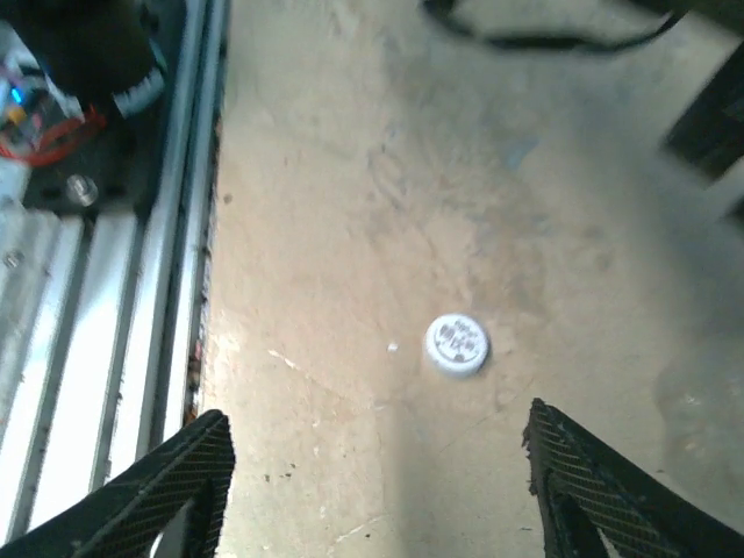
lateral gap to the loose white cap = 3.8cm right
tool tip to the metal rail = 18.3cm
